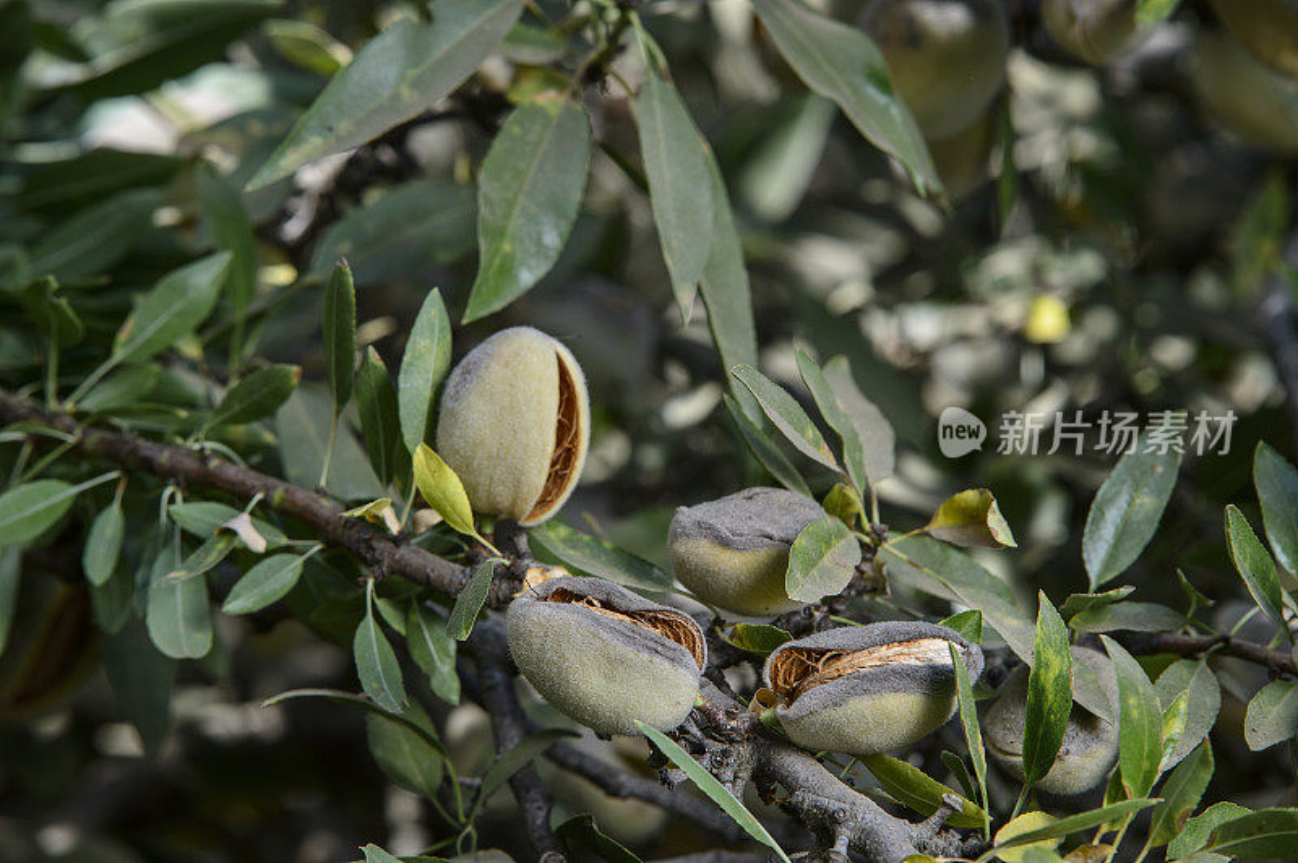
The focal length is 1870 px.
**I need to know if the narrow green leaf near (677, 184) is closer than 0.3 m to the camera. (Y/N)**
N

**Which object, the surface at (674, 180) or the cracked open almond near (868, 685), has more distance to the camera? Use a full sentence.**
For the surface at (674, 180) versus the cracked open almond near (868, 685), the deeper object is the surface at (674, 180).

**Estimate the distance between the camera and the surface at (872, 698). Measure in m. Use a full sentence.**
The estimated depth of the surface at (872, 698) from the camera is 0.343 m.

**Checking: how far is the narrow green leaf near (677, 184) from the cracked open almond near (868, 685), in m? Use a full sentence.**
distance from the narrow green leaf near (677, 184) to the cracked open almond near (868, 685) is roughly 0.145 m

**Could you tell me how far apart the surface at (507, 472) and the surface at (872, 698) really are, in m? Use a full sentence.**
The surface at (507, 472) and the surface at (872, 698) sit about 0.092 m from each other.

**Has the surface at (863, 722) got more than 0.15 m of space between it and the camera? (Y/N)**
Y

**Straight-line distance, the surface at (674, 180) to the surface at (863, 722), in m? Use a full sentence.**
The distance separating the surface at (674, 180) and the surface at (863, 722) is roughly 0.150 m.

